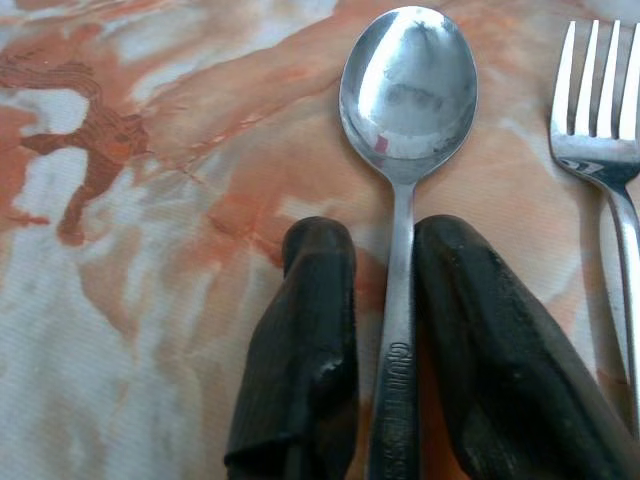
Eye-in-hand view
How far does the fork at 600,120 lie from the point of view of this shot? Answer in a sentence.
It's 12.3 cm away.

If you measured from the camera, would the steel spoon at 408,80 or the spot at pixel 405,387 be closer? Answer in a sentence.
It's the spot at pixel 405,387.

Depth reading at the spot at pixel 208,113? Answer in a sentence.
That's 13.2 cm.

